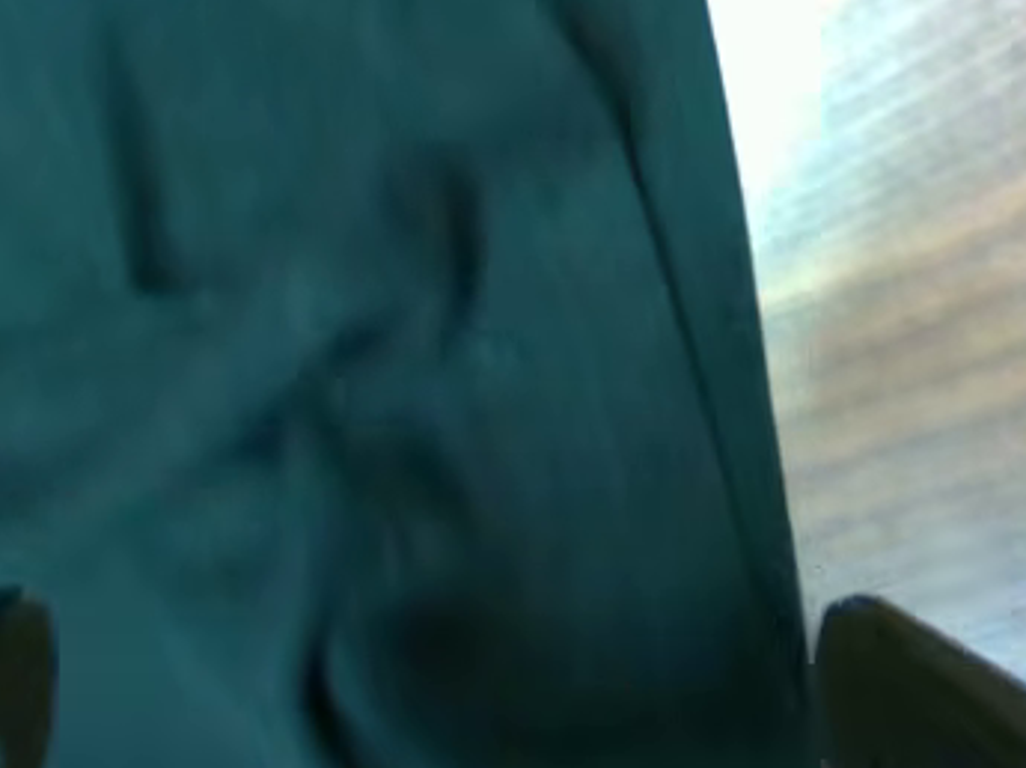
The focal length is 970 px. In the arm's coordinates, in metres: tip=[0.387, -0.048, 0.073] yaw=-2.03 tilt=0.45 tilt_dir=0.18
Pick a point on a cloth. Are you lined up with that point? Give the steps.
Cloth: pixel (120, 218)
Where the gripper would land: (558, 458)
Gap right in the picture ≈ -0.088 m
Gap up in the picture ≈ 0.042 m
Picture right, in the arm's axes = (cos(yaw), sin(yaw)) = (cos(-2.03), sin(-2.03)) = (-0.443, -0.896)
Picture up, in the arm's axes = (-sin(yaw), cos(yaw)) = (0.896, -0.443)
Move = gap right · picture right + gap up · picture up = -0.088 · (-0.443, -0.896) + 0.042 · (0.896, -0.443) = (0.077, 0.060) m
Target = tip + move = (0.387, -0.048) + (0.077, 0.060) = (0.464, 0.012) m
Length of the move = √(0.077² + 0.060²) = 0.098 m
Lined up (within 0.02 m)? 0.098 ≥ 0.02, so no
